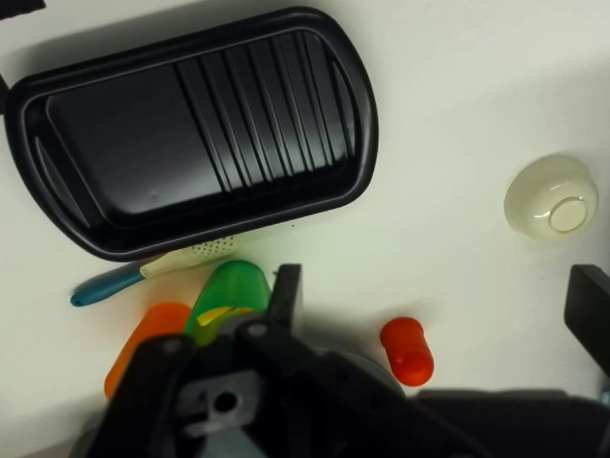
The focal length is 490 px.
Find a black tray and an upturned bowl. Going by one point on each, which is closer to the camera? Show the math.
Black tray: pixel (192, 132), depth ≈ 37.6 cm
Upturned bowl: pixel (546, 197), depth ≈ 41.5 cm
Depths: 37.6 < 41.5
Closer: black tray
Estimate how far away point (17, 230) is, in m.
0.401
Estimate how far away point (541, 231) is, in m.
0.428
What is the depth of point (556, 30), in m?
0.376
